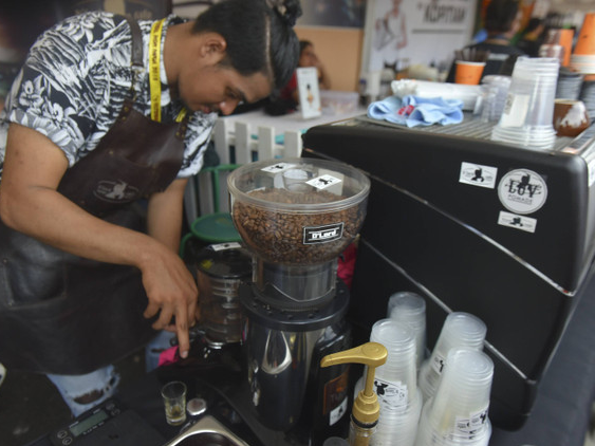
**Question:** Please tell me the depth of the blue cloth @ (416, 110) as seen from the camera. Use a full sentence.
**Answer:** Looking through the camera, the blue cloth @ (416, 110) is about 1033 millimetres away.

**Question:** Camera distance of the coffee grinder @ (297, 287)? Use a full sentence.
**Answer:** The range from the camera to the coffee grinder @ (297, 287) is 849 millimetres.

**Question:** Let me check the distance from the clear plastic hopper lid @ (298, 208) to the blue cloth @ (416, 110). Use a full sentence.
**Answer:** The blue cloth @ (416, 110) lies at a distance from the clear plastic hopper lid @ (298, 208) of about 400 millimetres.

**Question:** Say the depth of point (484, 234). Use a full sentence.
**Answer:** The distance between the lens and point (484, 234) is 855 millimetres.

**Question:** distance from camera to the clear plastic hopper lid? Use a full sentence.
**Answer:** Judging by eye, the clear plastic hopper lid is 786 millimetres from the camera.

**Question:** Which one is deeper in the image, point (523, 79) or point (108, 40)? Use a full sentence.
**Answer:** Comparing how far point (108, 40) and point (523, 79) are from the camera, the farther is point (108, 40).

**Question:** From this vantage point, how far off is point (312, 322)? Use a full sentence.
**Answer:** Relative to the camera, point (312, 322) sits at a depth of 812 millimetres.

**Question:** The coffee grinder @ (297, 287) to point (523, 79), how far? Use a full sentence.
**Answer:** The vector from the coffee grinder @ (297, 287) to point (523, 79) has a length of 525 millimetres.

